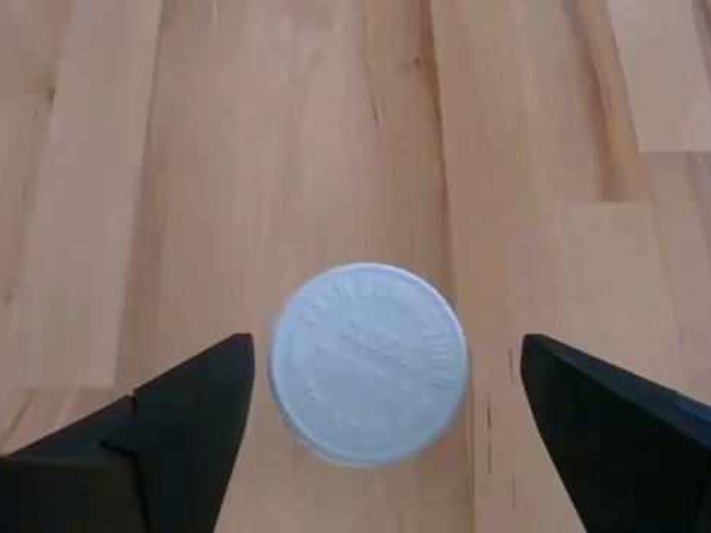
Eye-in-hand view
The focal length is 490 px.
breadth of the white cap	4.2cm
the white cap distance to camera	10.2cm
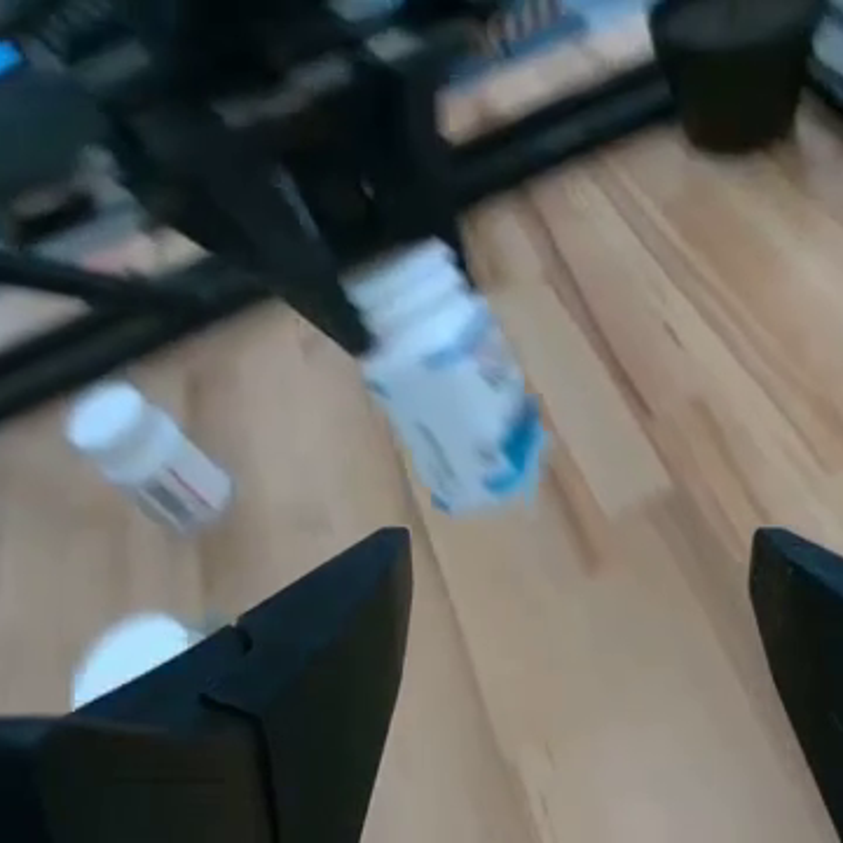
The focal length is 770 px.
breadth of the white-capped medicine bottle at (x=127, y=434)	4.6cm
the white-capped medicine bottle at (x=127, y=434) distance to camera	41.4cm
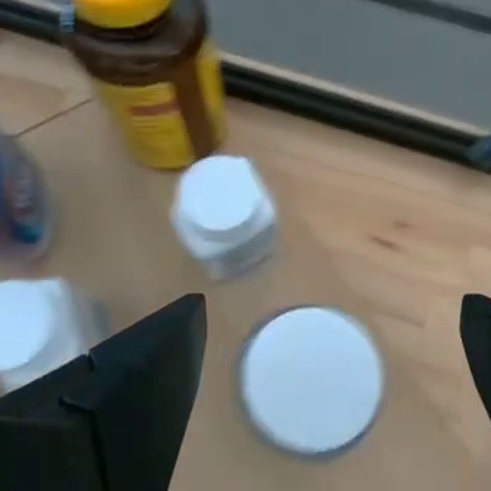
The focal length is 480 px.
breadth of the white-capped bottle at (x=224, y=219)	5.1cm
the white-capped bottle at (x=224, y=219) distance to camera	22.1cm
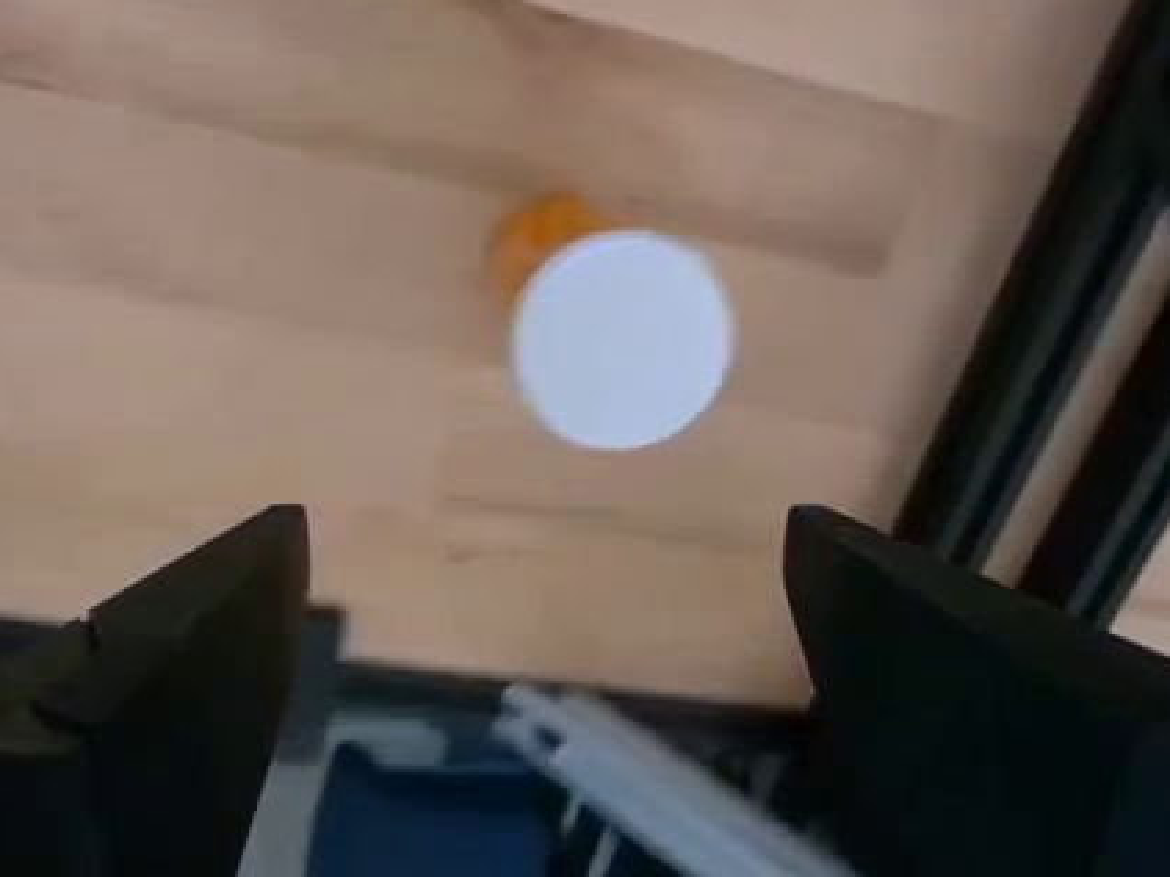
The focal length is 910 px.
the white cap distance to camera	17.9cm
